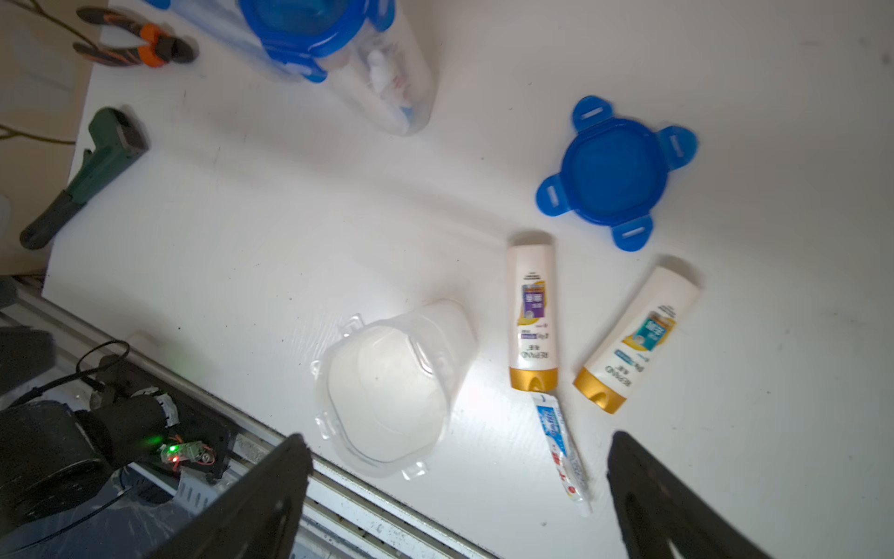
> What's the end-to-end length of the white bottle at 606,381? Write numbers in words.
Twelve centimetres.
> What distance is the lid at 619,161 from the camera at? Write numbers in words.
Twenty-seven centimetres.
